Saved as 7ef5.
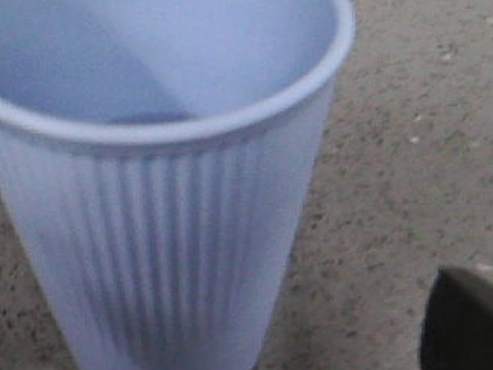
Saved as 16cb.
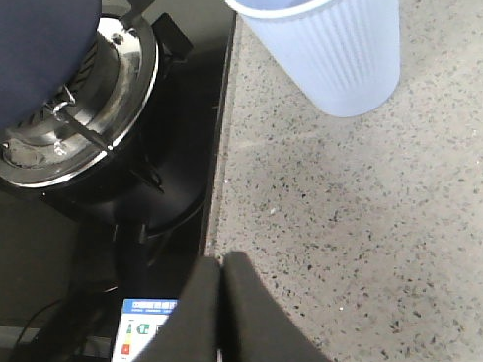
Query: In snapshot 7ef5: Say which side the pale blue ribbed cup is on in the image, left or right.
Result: Left.
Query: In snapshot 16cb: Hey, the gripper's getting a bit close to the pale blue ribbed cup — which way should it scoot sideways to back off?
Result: Left.
